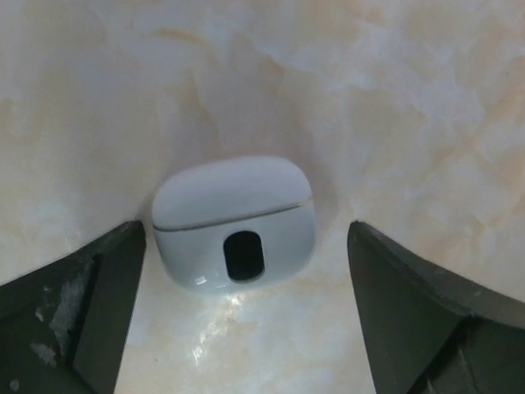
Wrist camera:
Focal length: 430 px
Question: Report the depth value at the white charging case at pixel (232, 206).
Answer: 13.1 centimeters

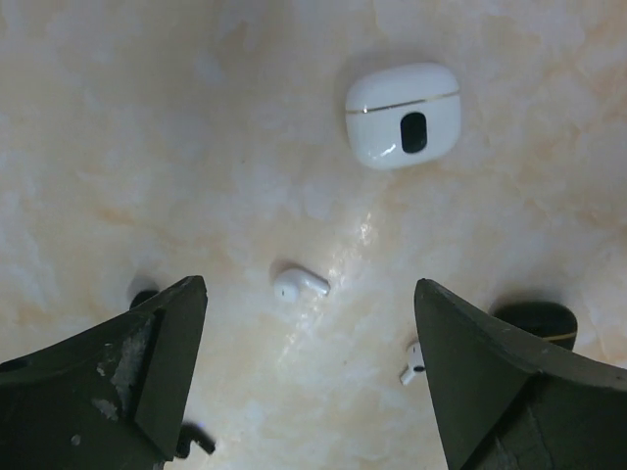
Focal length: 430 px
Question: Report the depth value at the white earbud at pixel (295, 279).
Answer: 23.0 centimeters

